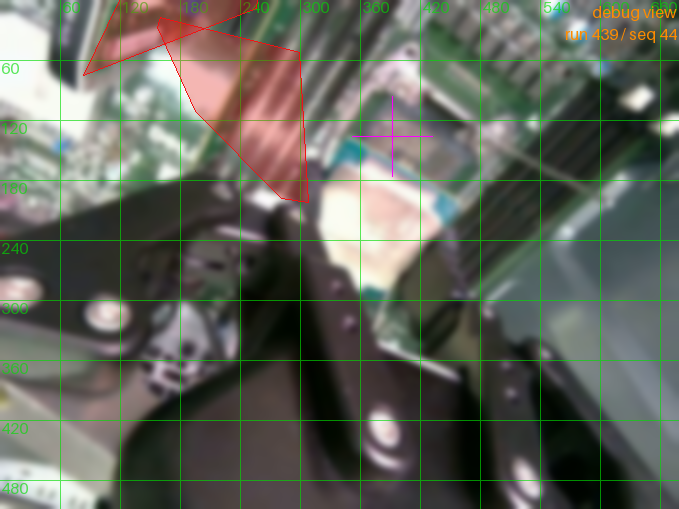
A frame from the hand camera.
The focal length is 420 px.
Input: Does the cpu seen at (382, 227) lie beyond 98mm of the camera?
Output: Yes
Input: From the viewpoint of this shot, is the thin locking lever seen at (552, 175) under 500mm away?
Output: Yes
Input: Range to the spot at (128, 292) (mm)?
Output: 66mm
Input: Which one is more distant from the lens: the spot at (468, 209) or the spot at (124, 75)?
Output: The spot at (468, 209)
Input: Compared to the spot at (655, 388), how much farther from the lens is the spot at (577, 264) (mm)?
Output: 60mm
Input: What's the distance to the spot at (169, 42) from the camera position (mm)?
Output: 172mm
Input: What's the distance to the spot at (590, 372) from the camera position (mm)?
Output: 171mm
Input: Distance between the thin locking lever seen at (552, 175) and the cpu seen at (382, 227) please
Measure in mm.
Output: 112mm
